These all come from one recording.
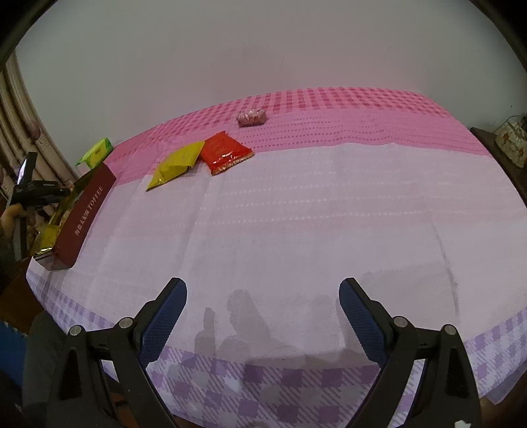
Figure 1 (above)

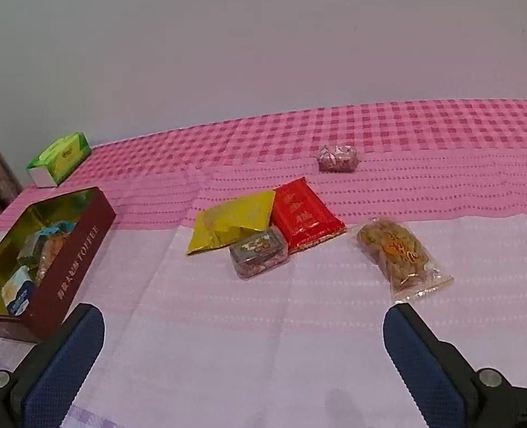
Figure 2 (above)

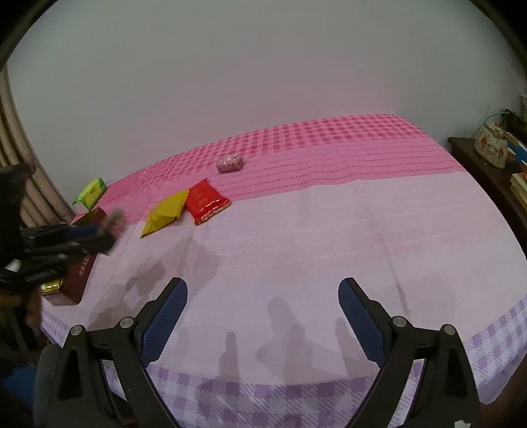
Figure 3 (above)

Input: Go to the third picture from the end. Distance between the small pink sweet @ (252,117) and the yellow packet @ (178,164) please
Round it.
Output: Close to 15 centimetres.
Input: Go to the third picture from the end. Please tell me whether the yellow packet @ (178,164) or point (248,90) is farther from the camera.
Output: Point (248,90) sits farther back.
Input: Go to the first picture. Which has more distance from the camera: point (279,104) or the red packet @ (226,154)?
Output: Farther: point (279,104)
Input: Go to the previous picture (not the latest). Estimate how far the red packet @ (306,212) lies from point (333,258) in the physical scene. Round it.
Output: Approximately 6 centimetres.
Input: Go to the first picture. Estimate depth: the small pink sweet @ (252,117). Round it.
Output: Estimated at 31 centimetres.
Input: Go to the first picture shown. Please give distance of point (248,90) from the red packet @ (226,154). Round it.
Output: About 31 centimetres.
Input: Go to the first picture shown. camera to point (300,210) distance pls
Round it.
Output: Around 18 centimetres.
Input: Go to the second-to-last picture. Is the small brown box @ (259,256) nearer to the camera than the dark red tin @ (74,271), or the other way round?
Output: Closer: the small brown box
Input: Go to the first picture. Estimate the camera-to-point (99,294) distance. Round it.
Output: Depth: 17 centimetres.
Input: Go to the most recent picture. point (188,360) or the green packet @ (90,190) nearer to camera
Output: Point (188,360), it seems.
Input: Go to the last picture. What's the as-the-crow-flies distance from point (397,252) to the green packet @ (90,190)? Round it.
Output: It's about 85 centimetres.
